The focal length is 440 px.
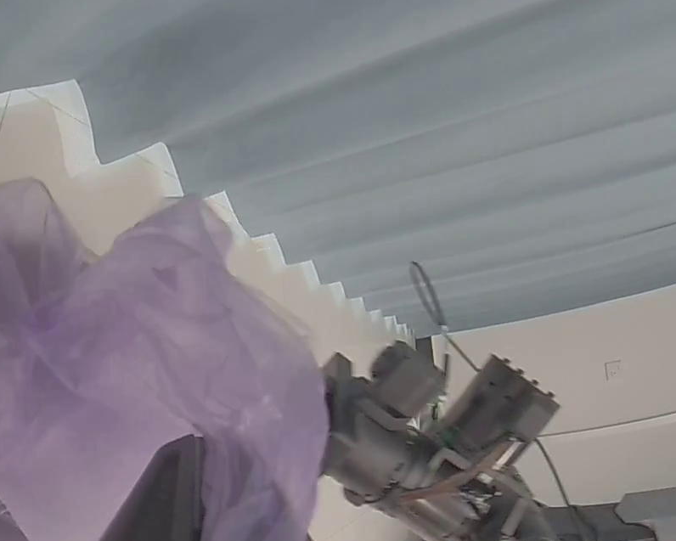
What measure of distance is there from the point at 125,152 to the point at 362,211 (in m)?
0.517

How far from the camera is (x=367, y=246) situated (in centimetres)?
109.3

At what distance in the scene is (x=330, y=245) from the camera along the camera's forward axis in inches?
41.30

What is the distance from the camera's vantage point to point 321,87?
2.026ft

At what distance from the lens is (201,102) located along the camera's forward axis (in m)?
0.491

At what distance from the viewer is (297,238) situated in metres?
1.017

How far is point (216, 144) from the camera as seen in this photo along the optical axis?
0.682 metres

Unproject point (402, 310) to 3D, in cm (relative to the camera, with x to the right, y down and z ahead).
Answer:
(24.9, 15.2, 174.1)

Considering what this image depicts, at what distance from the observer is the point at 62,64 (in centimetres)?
41.7

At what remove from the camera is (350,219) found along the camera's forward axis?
95.6 cm

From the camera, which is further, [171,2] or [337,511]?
[337,511]

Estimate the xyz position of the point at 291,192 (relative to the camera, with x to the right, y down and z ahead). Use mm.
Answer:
(-85, -147, 831)

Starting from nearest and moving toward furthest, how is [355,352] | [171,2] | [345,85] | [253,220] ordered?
1. [171,2]
2. [345,85]
3. [253,220]
4. [355,352]

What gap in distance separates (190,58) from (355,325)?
1.172 metres

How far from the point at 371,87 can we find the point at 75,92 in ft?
1.447

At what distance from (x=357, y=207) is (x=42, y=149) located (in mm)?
576

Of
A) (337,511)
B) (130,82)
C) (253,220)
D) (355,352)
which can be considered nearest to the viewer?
(130,82)

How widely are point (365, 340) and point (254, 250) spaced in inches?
29.50

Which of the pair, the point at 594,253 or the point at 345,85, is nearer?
the point at 345,85

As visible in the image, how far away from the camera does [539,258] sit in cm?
128.8

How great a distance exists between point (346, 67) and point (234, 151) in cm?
29.6

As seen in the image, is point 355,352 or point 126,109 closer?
point 126,109

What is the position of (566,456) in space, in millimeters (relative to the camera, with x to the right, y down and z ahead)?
(1135, 891, 2078)
